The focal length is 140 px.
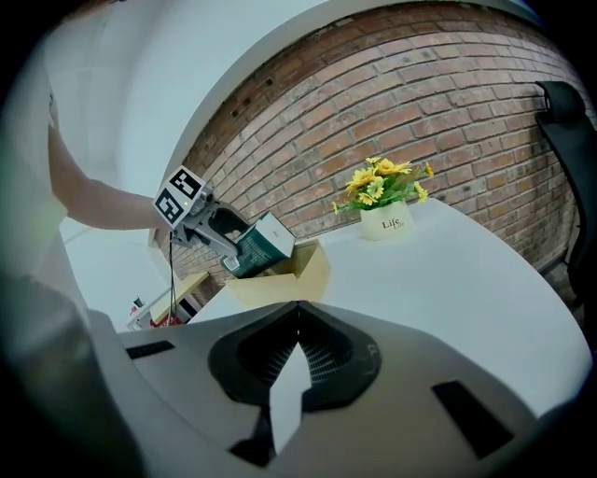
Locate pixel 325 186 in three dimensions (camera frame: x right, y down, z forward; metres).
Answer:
(0.087, -0.179, 0.473)

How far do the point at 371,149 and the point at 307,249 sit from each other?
1.198ft

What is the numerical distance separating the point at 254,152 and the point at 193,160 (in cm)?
45.8

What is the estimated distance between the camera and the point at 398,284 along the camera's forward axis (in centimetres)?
18.5

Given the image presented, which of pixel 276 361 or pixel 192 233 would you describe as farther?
pixel 192 233

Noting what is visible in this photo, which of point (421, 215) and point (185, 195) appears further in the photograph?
point (421, 215)

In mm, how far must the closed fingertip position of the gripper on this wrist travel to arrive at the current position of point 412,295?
170

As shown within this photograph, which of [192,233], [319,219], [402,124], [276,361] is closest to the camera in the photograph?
[276,361]

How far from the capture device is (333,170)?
439mm

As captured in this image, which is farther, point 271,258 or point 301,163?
point 301,163

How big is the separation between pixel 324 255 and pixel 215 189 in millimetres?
695

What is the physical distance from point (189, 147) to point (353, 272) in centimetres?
91.2

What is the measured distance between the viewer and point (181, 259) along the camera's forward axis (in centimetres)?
132.6

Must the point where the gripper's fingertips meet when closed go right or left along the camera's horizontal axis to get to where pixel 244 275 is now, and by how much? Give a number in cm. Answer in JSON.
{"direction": "left", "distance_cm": 11.3}

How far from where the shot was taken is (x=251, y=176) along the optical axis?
56.1 cm

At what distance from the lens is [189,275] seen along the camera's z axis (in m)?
1.378

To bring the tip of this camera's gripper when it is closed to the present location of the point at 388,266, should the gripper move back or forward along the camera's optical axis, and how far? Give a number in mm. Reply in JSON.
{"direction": "forward", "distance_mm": 122}

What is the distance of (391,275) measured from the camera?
20.8cm

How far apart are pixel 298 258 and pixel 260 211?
0.375 metres

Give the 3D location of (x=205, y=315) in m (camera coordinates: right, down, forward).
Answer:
(-0.313, 0.258, 0.383)

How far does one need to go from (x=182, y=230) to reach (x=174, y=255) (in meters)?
1.783

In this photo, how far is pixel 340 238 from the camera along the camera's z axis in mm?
438

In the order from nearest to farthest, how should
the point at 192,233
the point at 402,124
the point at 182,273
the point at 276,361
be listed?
the point at 276,361
the point at 192,233
the point at 402,124
the point at 182,273

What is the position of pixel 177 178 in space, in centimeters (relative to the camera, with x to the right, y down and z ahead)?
(-21.0, -10.0, 18.7)

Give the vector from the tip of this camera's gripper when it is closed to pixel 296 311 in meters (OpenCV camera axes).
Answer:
(0.004, 0.003, -0.008)

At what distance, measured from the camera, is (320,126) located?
388 mm

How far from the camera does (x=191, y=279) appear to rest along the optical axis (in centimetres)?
115.6
